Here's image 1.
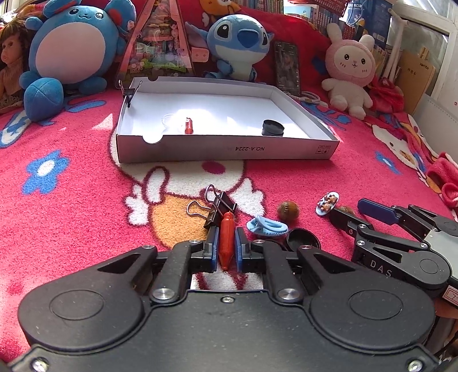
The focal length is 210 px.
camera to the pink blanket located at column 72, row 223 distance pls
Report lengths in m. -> 0.143
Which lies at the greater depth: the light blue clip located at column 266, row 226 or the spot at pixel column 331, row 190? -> spot at pixel column 331, row 190
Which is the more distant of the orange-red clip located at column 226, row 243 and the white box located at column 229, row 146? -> white box
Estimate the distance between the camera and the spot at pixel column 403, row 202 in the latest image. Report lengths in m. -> 0.267
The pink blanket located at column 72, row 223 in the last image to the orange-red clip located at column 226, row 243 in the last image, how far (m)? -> 0.132
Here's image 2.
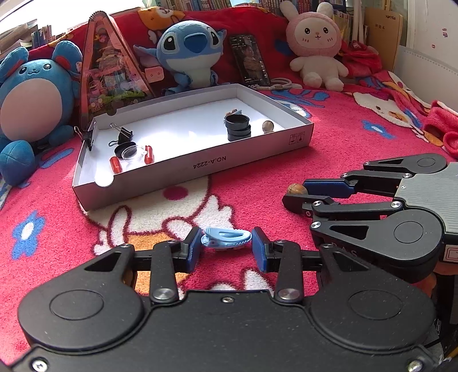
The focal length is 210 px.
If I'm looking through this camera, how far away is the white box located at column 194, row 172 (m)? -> 0.225
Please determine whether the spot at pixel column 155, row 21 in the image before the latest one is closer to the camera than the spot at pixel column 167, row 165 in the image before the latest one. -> No
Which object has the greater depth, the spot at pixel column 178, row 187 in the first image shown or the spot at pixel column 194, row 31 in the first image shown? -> spot at pixel column 194, row 31 in the first image shown
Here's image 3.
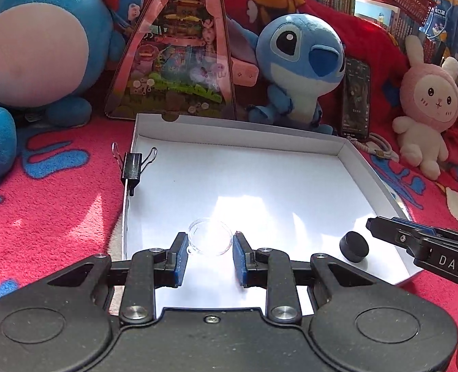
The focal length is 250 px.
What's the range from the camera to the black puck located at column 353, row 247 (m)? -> 0.225
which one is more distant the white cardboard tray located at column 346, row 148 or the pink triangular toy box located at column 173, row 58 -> white cardboard tray
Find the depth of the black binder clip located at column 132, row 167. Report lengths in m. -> 0.191
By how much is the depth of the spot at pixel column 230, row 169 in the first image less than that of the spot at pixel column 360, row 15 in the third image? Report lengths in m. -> 0.167
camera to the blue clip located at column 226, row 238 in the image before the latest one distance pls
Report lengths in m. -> 0.153
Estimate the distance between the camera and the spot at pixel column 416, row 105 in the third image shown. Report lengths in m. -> 0.424
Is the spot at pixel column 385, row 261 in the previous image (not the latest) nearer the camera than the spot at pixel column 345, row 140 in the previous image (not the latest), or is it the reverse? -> spot at pixel column 385, row 261 in the previous image (not the latest)
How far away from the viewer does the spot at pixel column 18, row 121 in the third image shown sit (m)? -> 0.230
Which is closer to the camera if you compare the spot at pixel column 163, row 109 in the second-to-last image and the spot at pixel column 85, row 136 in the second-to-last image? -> spot at pixel column 85, row 136 in the second-to-last image
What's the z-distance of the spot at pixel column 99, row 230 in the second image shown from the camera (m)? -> 0.176
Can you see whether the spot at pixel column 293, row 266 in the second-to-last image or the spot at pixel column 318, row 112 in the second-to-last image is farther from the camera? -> spot at pixel column 318, row 112 in the second-to-last image
